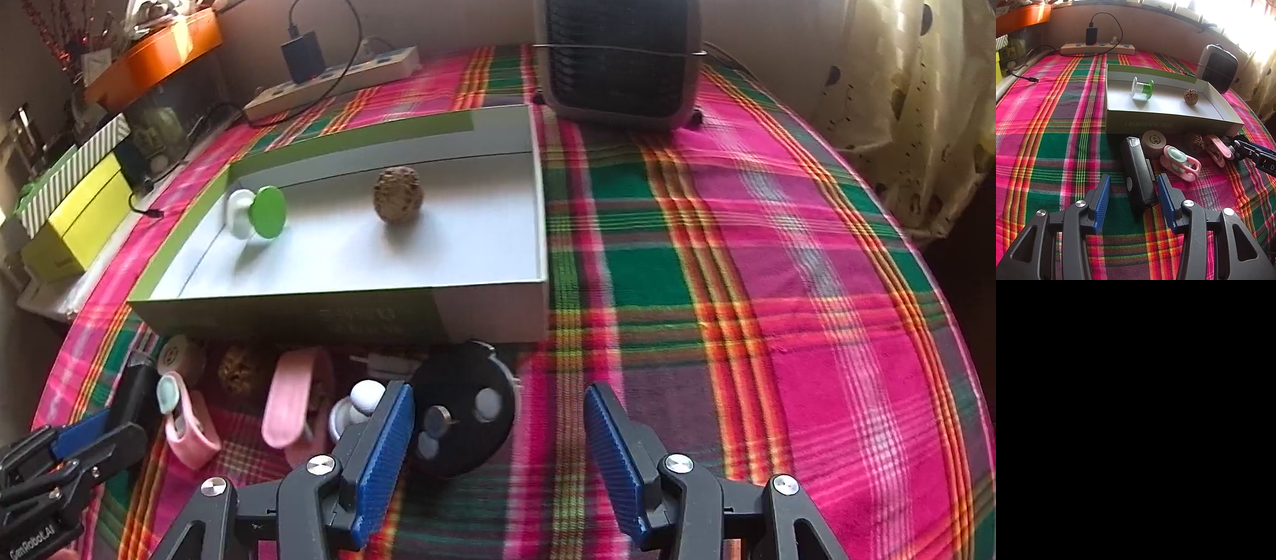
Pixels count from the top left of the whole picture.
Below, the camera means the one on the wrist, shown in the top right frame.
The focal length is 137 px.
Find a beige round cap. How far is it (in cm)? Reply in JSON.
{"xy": [1154, 141], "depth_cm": 14.5}
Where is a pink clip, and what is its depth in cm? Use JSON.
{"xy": [1181, 162], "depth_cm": 13.1}
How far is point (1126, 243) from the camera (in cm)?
9.3
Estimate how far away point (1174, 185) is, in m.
0.14
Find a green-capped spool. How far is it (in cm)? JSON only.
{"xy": [1142, 88], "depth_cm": 20.4}
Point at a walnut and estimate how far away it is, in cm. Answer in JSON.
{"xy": [1190, 97], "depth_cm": 23.1}
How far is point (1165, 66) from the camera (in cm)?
39.0
